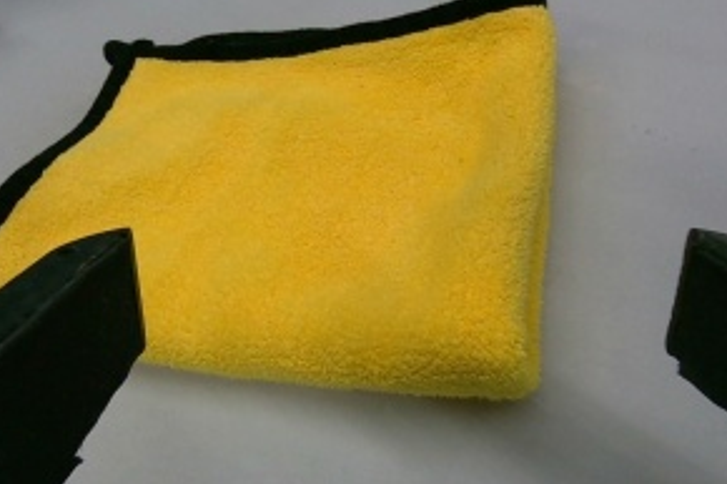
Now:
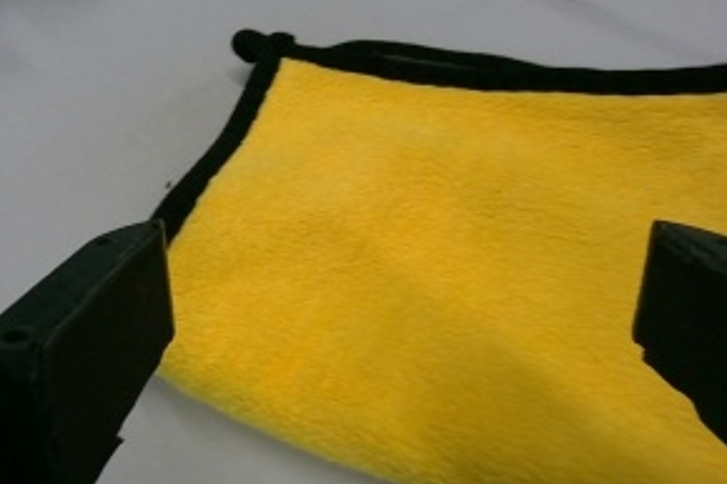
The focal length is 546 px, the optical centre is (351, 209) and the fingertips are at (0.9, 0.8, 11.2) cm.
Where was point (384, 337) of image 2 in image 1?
[183, 256]
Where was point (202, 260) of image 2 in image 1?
[42, 218]
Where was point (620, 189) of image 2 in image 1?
[390, 113]
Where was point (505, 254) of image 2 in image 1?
[288, 178]
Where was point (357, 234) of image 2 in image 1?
[174, 182]
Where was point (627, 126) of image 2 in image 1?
[399, 62]
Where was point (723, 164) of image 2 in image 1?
[469, 78]
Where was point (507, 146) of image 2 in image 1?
[303, 95]
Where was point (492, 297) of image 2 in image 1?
[272, 212]
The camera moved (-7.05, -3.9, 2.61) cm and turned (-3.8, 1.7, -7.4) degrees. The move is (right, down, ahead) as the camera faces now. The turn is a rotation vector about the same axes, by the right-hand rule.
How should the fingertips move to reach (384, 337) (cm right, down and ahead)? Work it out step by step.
Match in image 1: (183, 256)
Lens distortion: small
With the camera's turn undone = (183, 256) rotated by (3.8, -1.7, 7.4) degrees = (163, 197)
Disparity in x = 163 - 384 = -221 px
Pixels from centre = 163 - 351 = -188 px
Depth = (focal length · move right - pixels from centre · move ahead) / disparity = (546 · (-7.05) - (-188) · 2.61) / (-221) = (-3849.3 - (-490.68)) / (-221) = -3358.62 / (-221) = 15.2 cm
Right of the camera = (x - centre x) · depth / focal length = (384 - 351) · 15.2 / 546 = 0.9 cm
Down from the camera = (y - centre y) · depth / focal length = (337 - 209) · 15.2 / 546 = 3.6 cm
From the fingertips = (right, down, depth) - fingertips = (0.9, 3.6, 15.2) - (0.9, 0.8, 11.2) = (0.0, 2.8, 4.0) cm
Would closing now pinch that exact spot? no
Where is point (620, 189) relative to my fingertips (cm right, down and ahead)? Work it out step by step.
Match in image 1: (390, 113)
Lens distortion: small
With the camera's turn undone = (390, 113) rotated by (3.8, -1.7, 7.4) degrees = (389, 80)
Disparity in x = 389 - 620 = -231 px
Pixels from centre = 389 - 351 = 38 px
Depth = (focal length · move right - pixels from centre · move ahead) / disparity = (546 · (-7.05) - 38 · 2.61) / (-231) = (-3849.3 - 99.18) / (-231) = -3948.48 / (-231) = 17.1 cm
Right of the camera = (x - centre x) · depth / focal length = (620 - 351) · 17.1 / 546 = 8.4 cm
Down from the camera = (y - centre y) · depth / focal length = (189 - 209) · 17.1 / 546 = -0.6 cm
From the fingertips = (right, down, depth) - fingertips = (8.4, -0.6, 17.1) - (0.9, 0.8, 11.2) = (7.5, -1.4, 5.9) cm
Would closing now pinch that exact spot? no
